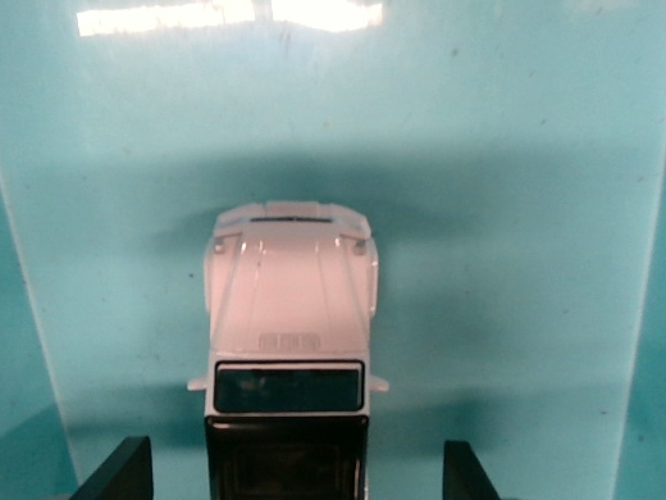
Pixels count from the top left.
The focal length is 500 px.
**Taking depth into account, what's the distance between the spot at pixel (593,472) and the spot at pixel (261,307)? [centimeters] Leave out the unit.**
16.2

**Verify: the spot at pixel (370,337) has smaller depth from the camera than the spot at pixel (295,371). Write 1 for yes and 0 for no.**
0

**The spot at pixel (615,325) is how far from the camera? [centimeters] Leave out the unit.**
18.1

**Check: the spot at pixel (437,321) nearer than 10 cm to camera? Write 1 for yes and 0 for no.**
0

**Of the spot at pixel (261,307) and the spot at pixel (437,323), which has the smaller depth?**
spot at pixel (261,307)

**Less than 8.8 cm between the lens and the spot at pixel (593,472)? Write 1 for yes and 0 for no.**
0

